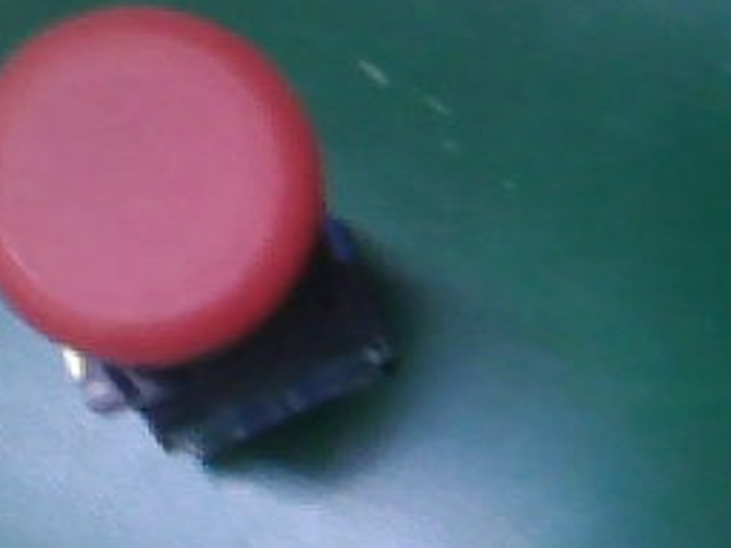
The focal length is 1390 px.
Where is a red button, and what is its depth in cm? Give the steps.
Pixel: (141, 158)
Edges: (142, 9), (142, 363)
Size in the image = 363 - 9 = 354 px
Physical size ≈ 3.8 cm
Depth = focal length · physical size / size in the image = 1390 · 3.8 / 354 = 14.9 cm
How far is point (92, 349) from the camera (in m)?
0.147
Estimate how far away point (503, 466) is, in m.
0.218
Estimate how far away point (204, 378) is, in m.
0.174
